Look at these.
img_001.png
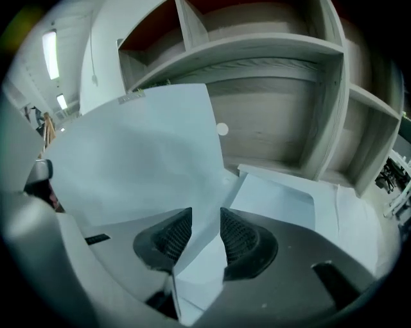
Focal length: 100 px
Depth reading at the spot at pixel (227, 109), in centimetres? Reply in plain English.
The camera is separated from the spot at pixel (227, 109) by 29.6 cm.
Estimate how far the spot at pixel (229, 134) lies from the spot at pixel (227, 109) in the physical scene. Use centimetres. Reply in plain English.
The vector from the spot at pixel (227, 109) to the spot at pixel (229, 134) has a length of 9.3 cm.
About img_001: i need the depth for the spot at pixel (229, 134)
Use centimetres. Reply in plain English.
From the look of it, the spot at pixel (229, 134) is 34.5 cm from the camera.
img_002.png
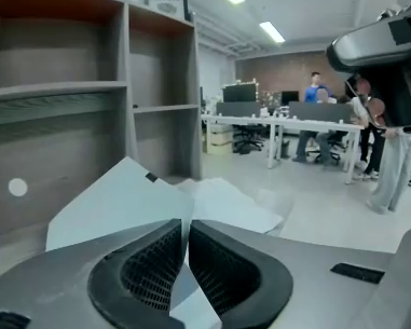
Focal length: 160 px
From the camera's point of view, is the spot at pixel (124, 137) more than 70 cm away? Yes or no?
no
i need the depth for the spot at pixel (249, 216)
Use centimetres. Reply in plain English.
The range from the camera to the spot at pixel (249, 216) is 41.2 cm.
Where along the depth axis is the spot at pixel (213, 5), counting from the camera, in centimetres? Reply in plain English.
Along the camera's viewing axis, the spot at pixel (213, 5) is 217.7 cm out.
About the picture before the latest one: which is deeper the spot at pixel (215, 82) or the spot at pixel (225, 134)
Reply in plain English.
From the camera's viewpoint, the farther of the spot at pixel (215, 82) and the spot at pixel (225, 134) is the spot at pixel (225, 134).
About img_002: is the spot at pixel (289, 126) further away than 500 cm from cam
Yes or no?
no
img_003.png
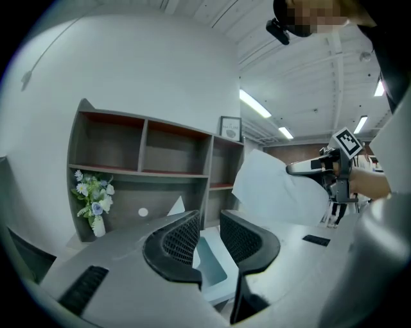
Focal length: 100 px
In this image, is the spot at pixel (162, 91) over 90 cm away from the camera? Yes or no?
no
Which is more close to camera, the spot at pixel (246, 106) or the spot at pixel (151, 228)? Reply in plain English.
Looking at the spot at pixel (246, 106) and the spot at pixel (151, 228), the camera sits closer to the spot at pixel (151, 228).
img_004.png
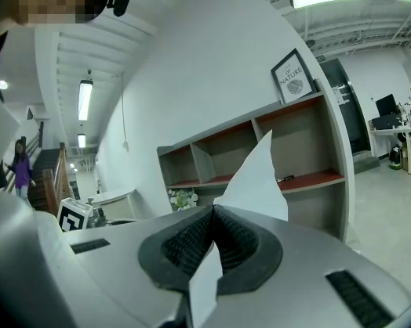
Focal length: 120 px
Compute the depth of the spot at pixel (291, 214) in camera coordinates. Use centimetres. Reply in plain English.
Seen from the camera, the spot at pixel (291, 214) lies at a depth of 45.2 cm.
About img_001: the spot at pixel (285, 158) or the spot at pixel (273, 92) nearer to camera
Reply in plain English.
Between the spot at pixel (285, 158) and the spot at pixel (273, 92), the lens is nearest to the spot at pixel (273, 92).
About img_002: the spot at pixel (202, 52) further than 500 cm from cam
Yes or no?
no
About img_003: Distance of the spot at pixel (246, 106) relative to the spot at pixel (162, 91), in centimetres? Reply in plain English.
The actual distance between the spot at pixel (162, 91) and the spot at pixel (246, 106) is close to 269.9 cm.
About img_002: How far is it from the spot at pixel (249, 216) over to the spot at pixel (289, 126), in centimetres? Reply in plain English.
The real-world distance between the spot at pixel (249, 216) and the spot at pixel (289, 126) is approximately 215.0 cm.
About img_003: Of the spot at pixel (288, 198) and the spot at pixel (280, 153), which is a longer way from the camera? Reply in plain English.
Between the spot at pixel (280, 153) and the spot at pixel (288, 198), the one that lies farther from the camera is the spot at pixel (280, 153).
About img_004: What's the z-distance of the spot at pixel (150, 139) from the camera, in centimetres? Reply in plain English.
The camera is separated from the spot at pixel (150, 139) by 104.3 cm.
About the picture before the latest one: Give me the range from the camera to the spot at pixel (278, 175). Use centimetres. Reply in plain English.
In camera coordinates, the spot at pixel (278, 175) has a depth of 19.8 cm.
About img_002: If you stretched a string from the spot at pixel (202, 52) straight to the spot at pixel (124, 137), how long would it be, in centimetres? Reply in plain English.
As the crow flies, the spot at pixel (202, 52) to the spot at pixel (124, 137) is 455.9 cm.
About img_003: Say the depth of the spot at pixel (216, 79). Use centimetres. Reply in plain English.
The scene depth at the spot at pixel (216, 79) is 64.6 cm.
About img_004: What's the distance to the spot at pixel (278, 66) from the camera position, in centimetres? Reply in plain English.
The z-distance from the camera to the spot at pixel (278, 66) is 33.7 cm.
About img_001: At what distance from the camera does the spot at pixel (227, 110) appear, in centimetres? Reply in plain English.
The z-distance from the camera to the spot at pixel (227, 110) is 29.7 cm.
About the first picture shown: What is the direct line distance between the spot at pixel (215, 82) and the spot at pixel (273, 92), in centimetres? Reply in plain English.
The distance from the spot at pixel (215, 82) to the spot at pixel (273, 92) is 17.7 cm.
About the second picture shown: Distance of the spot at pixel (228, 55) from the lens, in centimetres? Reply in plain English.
The range from the camera to the spot at pixel (228, 55) is 461.2 cm.
